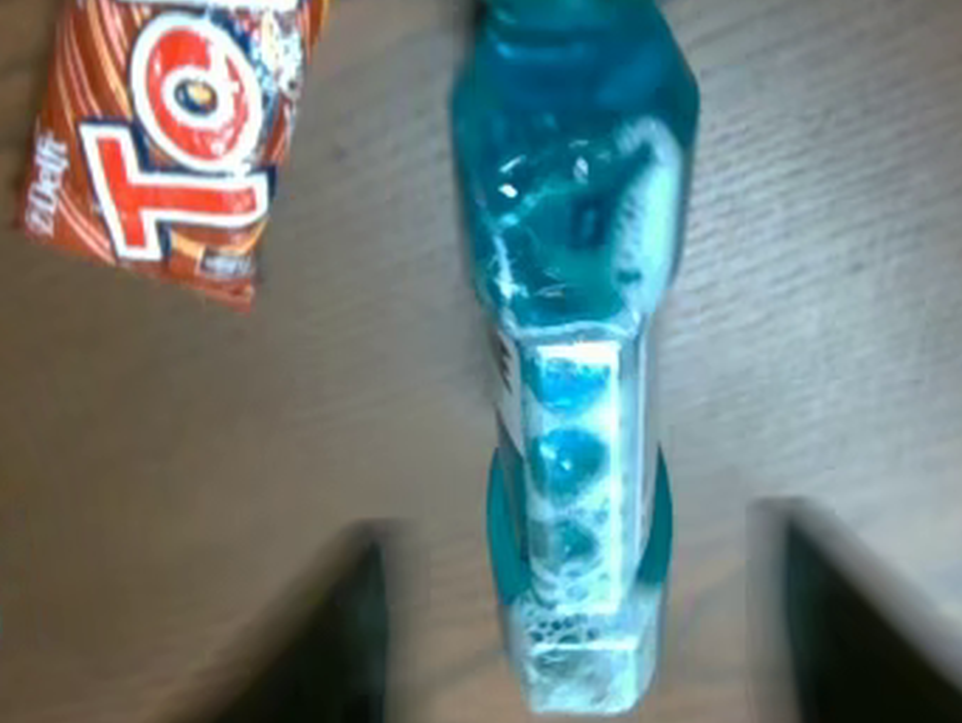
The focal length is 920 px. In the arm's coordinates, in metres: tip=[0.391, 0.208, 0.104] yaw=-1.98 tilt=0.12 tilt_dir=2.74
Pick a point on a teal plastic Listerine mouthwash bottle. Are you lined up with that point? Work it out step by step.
Teal plastic Listerine mouthwash bottle: at (575, 97)
Going straight down, the gripper lands at: (559, 134)
Gap right in the picture ≈ 0.003 m
Gap up in the picture ≈ 0.032 m
Picture right, in the arm's axes = (cos(yaw), sin(yaw)) = (cos(-1.98), sin(-1.98)) = (-0.398, -0.917)
Picture up, in the arm's axes = (-sin(yaw), cos(yaw)) = (0.917, -0.398)
Move = gap right · picture right + gap up · picture up = 0.003 · (-0.398, -0.917) + 0.032 · (0.917, -0.398) = (0.028, -0.015) m
Goal = tip + move = (0.391, 0.208) + (0.028, -0.015) = (0.419, 0.193) m
Distance to move = √(0.028² + (-0.015)²) = 0.032 m
Lined up (within 0.02 m)? 0.032 ≥ 0.02, so no
